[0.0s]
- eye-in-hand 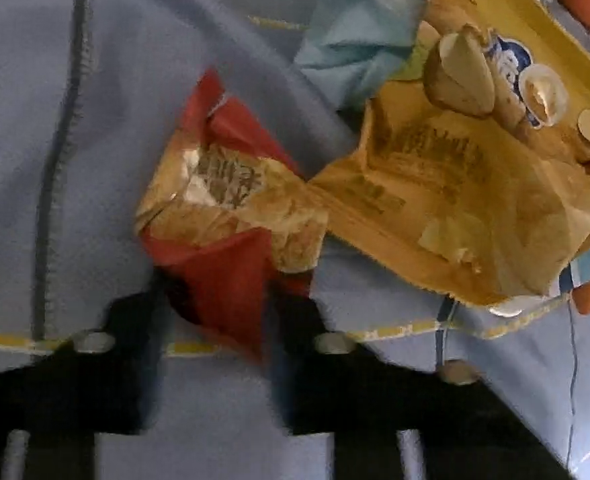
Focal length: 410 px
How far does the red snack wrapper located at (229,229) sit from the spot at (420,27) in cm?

8 centimeters

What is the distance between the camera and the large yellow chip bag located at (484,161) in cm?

13 centimeters

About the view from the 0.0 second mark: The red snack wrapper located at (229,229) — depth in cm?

11 centimeters

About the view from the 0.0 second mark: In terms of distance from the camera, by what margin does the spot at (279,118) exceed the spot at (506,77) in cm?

3 centimeters

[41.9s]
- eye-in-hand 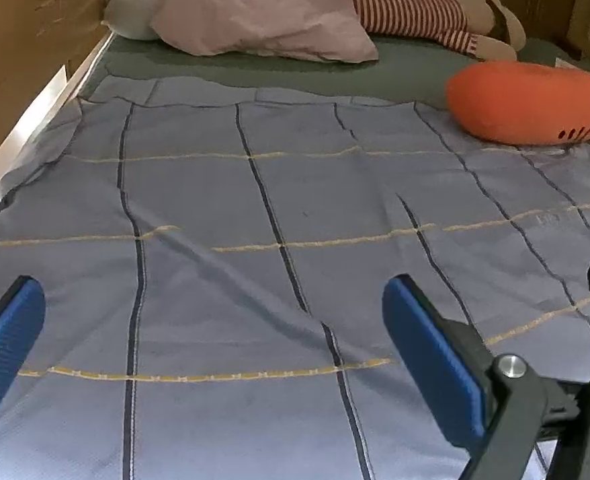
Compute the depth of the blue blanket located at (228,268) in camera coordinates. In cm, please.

38 centimeters

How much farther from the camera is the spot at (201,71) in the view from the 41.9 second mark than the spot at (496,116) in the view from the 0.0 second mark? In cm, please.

58 centimeters

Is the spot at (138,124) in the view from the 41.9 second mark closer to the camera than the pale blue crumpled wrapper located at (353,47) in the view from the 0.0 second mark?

nope

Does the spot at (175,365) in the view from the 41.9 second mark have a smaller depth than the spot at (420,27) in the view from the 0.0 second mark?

nope

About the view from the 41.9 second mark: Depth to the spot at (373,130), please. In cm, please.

62 centimeters

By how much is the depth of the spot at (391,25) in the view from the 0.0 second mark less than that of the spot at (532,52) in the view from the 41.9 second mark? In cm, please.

111 centimeters

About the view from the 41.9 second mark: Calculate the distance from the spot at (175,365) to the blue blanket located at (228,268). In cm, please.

11 centimeters

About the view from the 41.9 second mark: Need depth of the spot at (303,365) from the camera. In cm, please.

33 centimeters

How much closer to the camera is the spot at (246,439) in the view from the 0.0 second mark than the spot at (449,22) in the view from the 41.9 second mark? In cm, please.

89 centimeters

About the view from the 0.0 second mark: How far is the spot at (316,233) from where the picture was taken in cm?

11 centimeters

